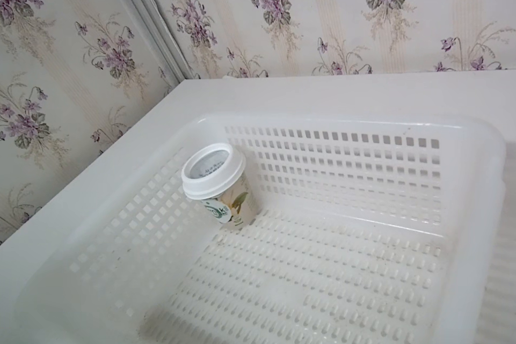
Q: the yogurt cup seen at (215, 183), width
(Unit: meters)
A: 0.068 m
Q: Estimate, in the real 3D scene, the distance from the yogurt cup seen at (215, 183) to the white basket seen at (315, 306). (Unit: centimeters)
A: 15.7 cm
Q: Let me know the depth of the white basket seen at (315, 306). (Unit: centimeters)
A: 33.0 cm
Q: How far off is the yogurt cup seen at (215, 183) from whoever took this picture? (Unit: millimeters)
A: 382 mm
